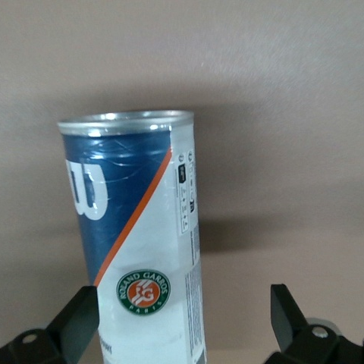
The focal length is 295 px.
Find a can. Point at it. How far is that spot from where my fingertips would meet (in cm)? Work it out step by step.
Where the fingertips would meet: pixel (184, 290), depth ≈ 16.4 cm
Can: pixel (146, 250), depth ≈ 16.0 cm
Ahead = object depth - fingertip depth = 16.0 - 16.4 = -0.4 cm
Right of the fingertips ≈ -2.1 cm
Down from the fingertips ≈ -2.3 cm
Straight-line distance = sqrt(ahead^2 + right^2 + down^2) = sqrt((-0.4)^2 + (-2.1)^2 + (-2.3)^2) = 3.1 cm
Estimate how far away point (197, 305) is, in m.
0.194
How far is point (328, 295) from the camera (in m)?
0.248
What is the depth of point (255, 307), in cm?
25.3
